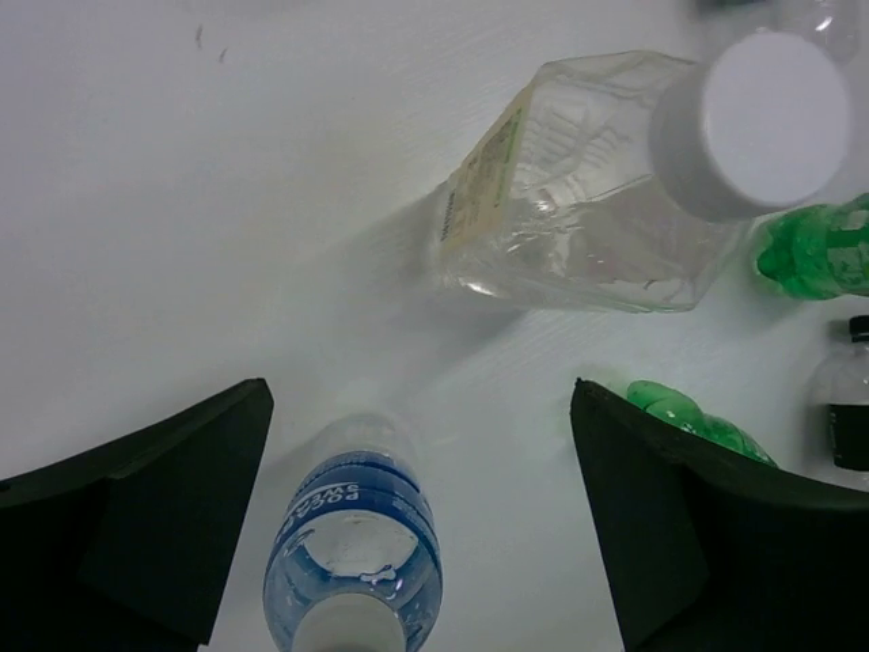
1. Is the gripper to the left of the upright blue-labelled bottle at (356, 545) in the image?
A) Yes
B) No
B)
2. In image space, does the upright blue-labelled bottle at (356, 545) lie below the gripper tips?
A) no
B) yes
B)
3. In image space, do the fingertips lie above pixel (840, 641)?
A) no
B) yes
B)
